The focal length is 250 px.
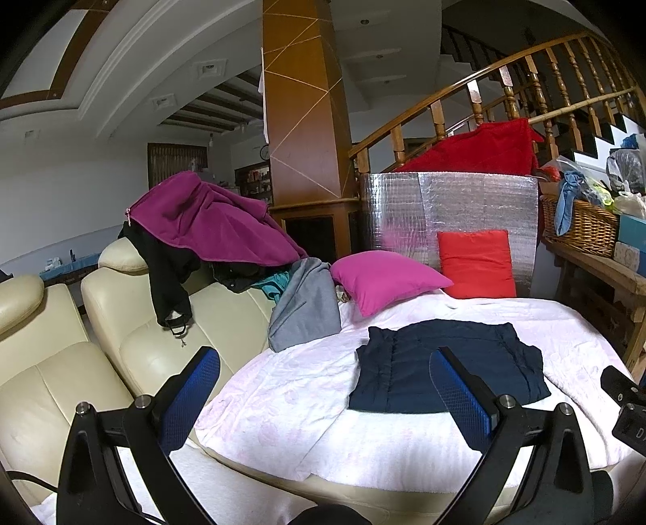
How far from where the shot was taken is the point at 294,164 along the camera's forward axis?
1148 mm

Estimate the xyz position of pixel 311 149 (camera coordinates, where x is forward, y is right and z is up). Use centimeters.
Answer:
(109.4, -5.6, 62.0)

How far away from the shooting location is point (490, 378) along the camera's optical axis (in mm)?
418

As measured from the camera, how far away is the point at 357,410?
0.46m

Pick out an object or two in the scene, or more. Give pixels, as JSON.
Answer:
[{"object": "cream sofa", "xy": [65, 363]}]

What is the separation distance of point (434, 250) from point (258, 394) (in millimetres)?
1093

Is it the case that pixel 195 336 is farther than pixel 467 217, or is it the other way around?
pixel 467 217

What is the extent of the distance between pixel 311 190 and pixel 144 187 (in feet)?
11.93

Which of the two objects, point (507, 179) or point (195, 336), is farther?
point (507, 179)

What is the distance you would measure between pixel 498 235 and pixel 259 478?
136.5 cm

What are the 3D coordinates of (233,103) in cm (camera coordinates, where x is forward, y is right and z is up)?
(311.5, -146.2, 282.2)

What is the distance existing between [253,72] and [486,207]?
319.8 cm

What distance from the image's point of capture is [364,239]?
136.2 cm

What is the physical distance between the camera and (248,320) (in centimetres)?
76.1

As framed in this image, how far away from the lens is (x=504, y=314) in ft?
2.45

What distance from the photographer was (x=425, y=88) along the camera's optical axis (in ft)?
10.48

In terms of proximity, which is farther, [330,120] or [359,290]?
[330,120]

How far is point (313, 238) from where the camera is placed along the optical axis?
4.051ft
